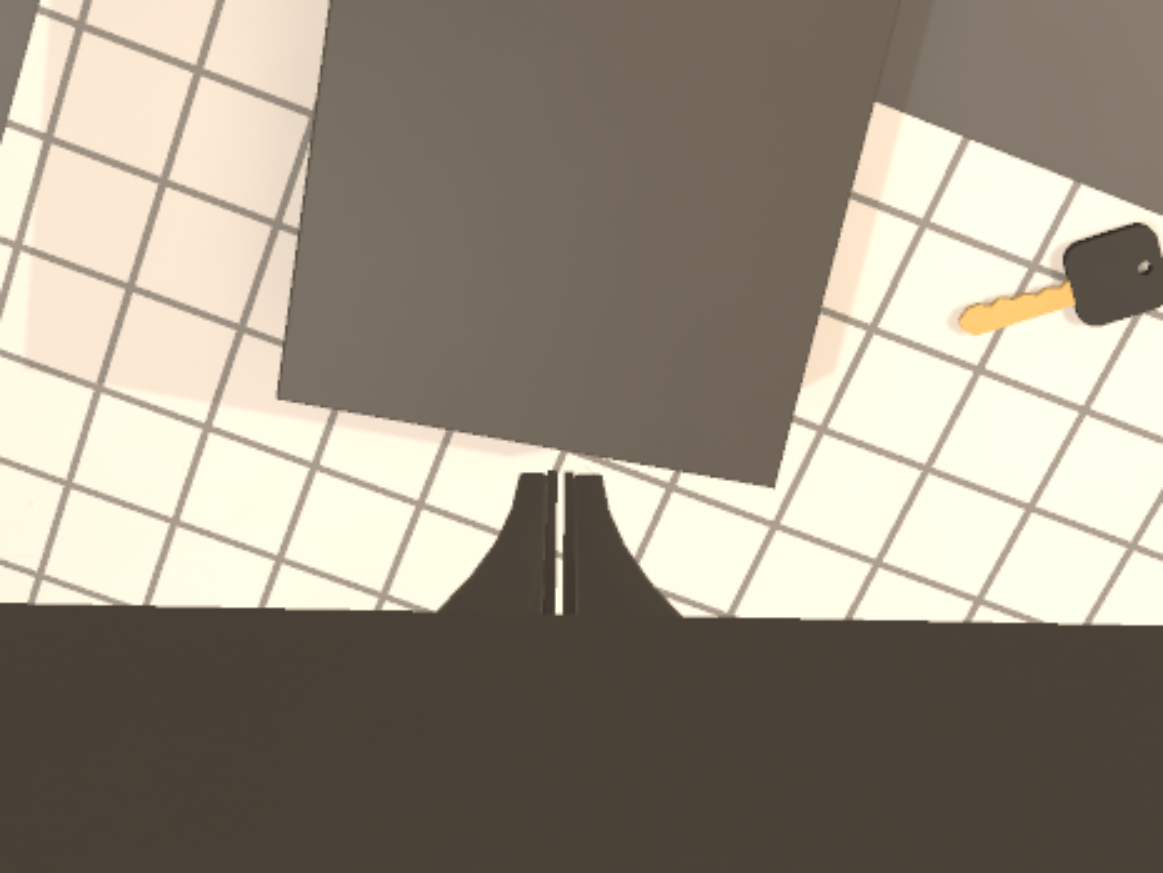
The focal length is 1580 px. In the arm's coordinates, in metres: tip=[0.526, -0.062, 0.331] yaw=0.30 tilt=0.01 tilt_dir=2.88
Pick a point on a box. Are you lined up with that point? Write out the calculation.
Box: pixel (586, 128)
Spot straight below the gripper: (575, 81)
Gap right in the picture ~ 0.003 m
Gap up in the picture ~ -0.011 m
Picture right, in the arm's axes = (cos(yaw), sin(yaw)) = (cos(0.30), sin(0.30)) = (0.955, 0.296)
Picture up, in the arm's axes = (-sin(yaw), cos(yaw)) = (-0.296, 0.955)
Move = gap right * picture right + gap up * picture up = 0.003 * (0.955, 0.296) + (-0.011) * (-0.296, 0.955) = (0.006, -0.010) m
Goal = tip + move = (0.526, -0.062) + (0.006, -0.010) = (0.532, -0.072) m
Distance to move = sqrt(0.006**2 + (-0.010)**2) = 0.012 m
Lined up (within 0.02 m)? 0.012 < 0.02, so yes
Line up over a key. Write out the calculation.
Key: pixel (1089, 283)
Spot straight below the gripper: (575, 81)
Gap right in the picture ~ 0.146 m
Gap up in the picture ~ -0.065 m
Picture right, in the arm's axes = (cos(yaw), sin(yaw)) = (cos(0.30), sin(0.30)) = (0.955, 0.296)
Picture up, in the arm's axes = (-sin(yaw), cos(yaw)) = (-0.296, 0.955)
Move = gap right * picture right + gap up * picture up = 0.146 * (0.955, 0.296) + (-0.065) * (-0.296, 0.955) = (0.159, -0.019) m
Goal = tip + move = (0.526, -0.062) + (0.159, -0.019) = (0.685, -0.081) m
Distance to move = sqrt(0.159**2 + (-0.019)**2) = 0.160 m
Already lined up (within 0.02 m)? 0.160 >= 0.02, so no
